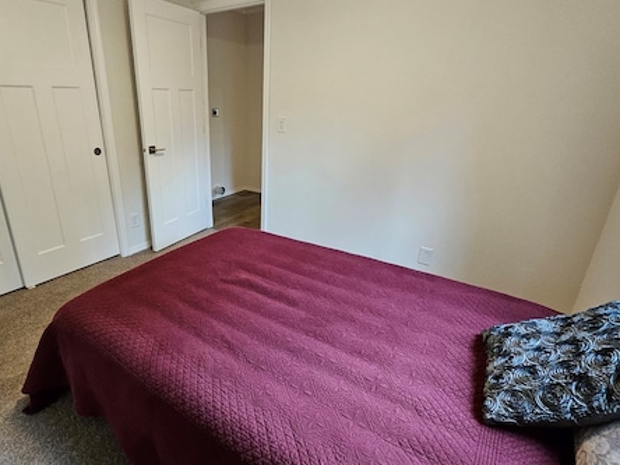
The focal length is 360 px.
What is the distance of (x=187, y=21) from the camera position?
9.32ft

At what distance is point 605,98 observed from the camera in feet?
6.48

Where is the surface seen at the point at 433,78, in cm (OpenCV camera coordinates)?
(72, -93, 230)

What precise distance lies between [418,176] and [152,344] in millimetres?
1963

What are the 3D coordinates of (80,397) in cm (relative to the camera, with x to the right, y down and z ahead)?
(-91, 65, 128)

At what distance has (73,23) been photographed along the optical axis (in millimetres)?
2211

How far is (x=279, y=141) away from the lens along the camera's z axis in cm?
291

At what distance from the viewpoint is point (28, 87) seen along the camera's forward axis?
6.68ft

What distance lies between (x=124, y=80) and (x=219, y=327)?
7.70 feet

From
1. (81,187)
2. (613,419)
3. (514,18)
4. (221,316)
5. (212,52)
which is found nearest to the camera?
(613,419)

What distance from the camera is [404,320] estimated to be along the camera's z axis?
1.36 meters

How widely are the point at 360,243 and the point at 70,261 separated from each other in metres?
2.24

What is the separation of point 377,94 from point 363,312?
1643 mm

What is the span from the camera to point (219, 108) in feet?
14.9

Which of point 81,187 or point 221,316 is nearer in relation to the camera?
point 221,316

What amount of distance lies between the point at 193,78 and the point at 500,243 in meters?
2.69

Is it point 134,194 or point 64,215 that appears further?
point 134,194

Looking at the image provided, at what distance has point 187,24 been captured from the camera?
2.85 m

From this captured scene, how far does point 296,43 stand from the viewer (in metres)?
2.63

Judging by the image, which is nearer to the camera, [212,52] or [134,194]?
[134,194]

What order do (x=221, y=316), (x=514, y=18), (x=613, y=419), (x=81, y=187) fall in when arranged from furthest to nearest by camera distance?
(x=81, y=187) → (x=514, y=18) → (x=221, y=316) → (x=613, y=419)

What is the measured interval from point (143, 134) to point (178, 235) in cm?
100

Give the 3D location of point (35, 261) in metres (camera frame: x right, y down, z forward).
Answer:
(-1.97, 0.21, 2.28)
